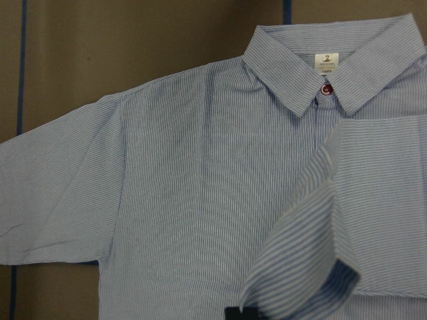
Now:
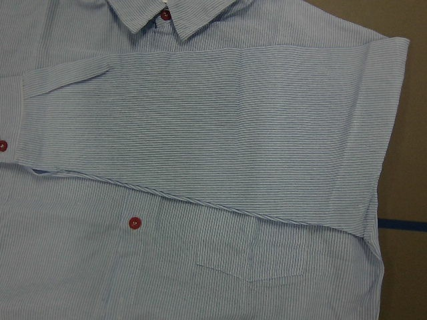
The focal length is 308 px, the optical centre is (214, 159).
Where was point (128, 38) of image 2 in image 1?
[289, 118]
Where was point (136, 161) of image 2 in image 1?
hidden
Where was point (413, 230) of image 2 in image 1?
out of view
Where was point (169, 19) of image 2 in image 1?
[331, 93]
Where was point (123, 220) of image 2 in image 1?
hidden
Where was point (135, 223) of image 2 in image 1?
hidden
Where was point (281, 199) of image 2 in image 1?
out of view
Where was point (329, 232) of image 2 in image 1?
out of view
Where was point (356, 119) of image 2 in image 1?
out of view
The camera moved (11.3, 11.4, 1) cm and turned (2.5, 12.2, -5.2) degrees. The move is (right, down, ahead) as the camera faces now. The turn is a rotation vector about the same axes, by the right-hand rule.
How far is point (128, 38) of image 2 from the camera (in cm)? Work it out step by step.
Match in image 1: (289, 118)
Lens distortion: small
Corrected for the turn = (289, 118) rotated by (-2.5, -12.2, 5.2) degrees = (225, 136)
Parallax in y = 136 - 38 = 98 px
Pixels from centre = 136 - 159 = -23 px
Depth = (focal length * move down - pixels from centre * move ahead) / parallax = (308 * 11.4 - (-23) * 1) / 98 = (3511.2 - (-23)) / 98 = 3534.2 / 98 = 36.1 cm
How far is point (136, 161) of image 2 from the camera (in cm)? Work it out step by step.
Match in image 1: hidden, so can't triangulate
Estimated depth ~ 34.0 cm
